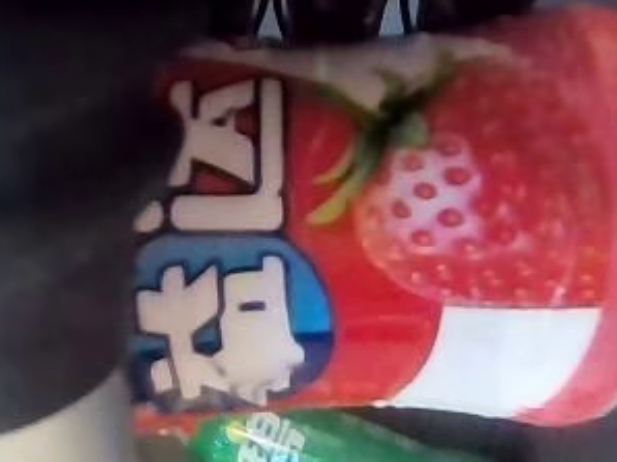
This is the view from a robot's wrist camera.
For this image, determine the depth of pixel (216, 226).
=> 3.2 in
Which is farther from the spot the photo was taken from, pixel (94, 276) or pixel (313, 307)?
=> pixel (313, 307)
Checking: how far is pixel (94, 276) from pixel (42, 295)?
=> 0.2 in
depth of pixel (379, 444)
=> 12.7 in
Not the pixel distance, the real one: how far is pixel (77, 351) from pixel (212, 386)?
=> 0.9 in
